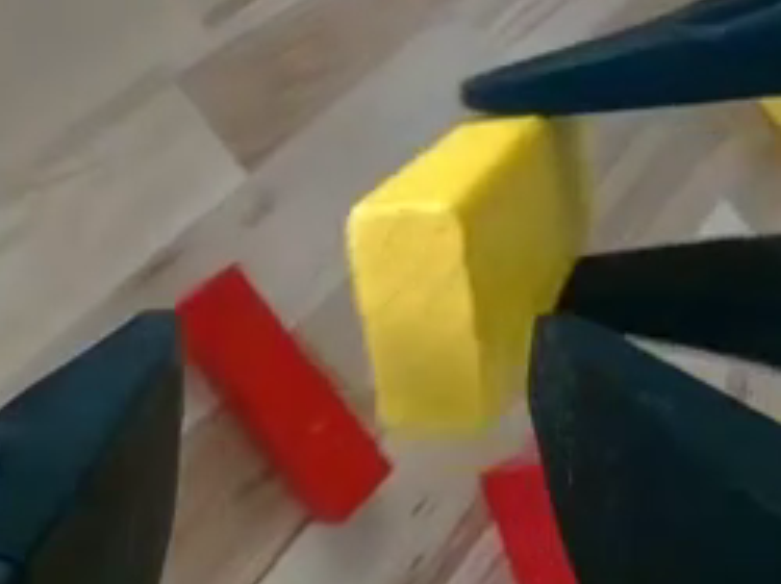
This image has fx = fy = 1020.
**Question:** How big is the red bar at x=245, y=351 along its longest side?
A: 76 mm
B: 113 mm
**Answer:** A

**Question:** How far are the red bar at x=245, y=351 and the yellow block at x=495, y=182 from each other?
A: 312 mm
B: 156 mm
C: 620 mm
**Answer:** B

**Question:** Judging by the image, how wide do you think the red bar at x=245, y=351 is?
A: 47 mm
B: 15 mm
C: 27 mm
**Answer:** C

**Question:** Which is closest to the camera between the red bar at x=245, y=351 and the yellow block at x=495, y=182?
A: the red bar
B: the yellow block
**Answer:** B

